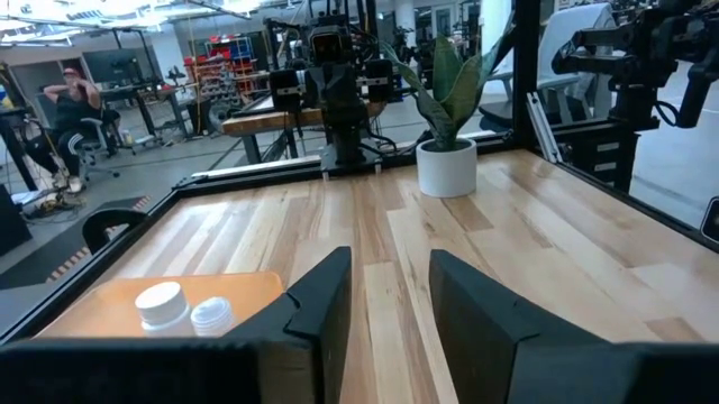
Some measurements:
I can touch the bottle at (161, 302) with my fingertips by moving 0.183 metres to the left, 0.129 metres down and 0.166 metres forward.
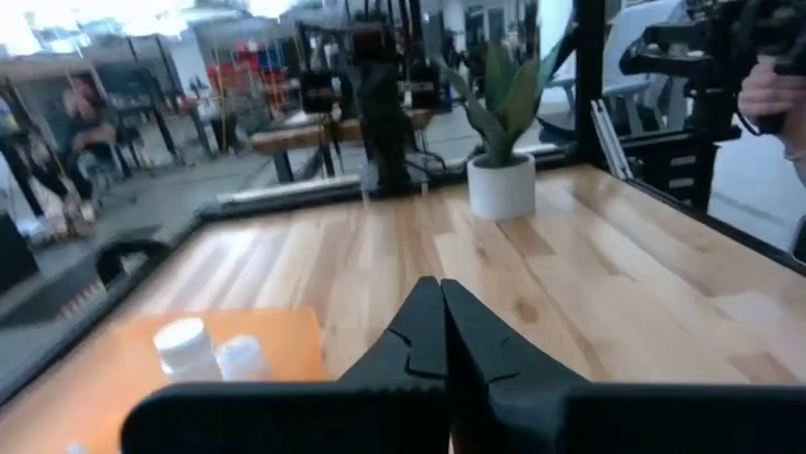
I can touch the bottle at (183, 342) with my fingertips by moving 0.182 metres to the left, 0.131 metres down and 0.166 metres forward.
